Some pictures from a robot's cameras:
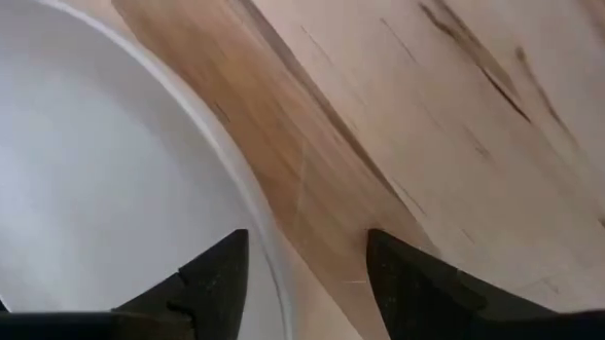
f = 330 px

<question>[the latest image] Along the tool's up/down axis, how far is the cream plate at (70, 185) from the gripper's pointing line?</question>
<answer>0.004 m up</answer>
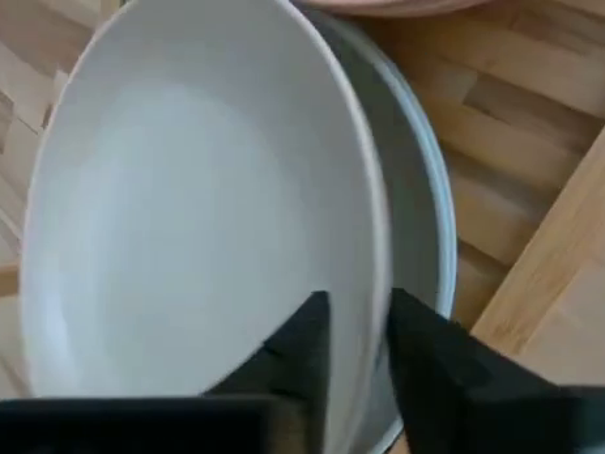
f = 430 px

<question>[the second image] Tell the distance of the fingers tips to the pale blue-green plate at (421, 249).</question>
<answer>Around 0.055 m</answer>
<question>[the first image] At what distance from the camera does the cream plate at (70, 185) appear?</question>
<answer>Around 0.148 m</answer>
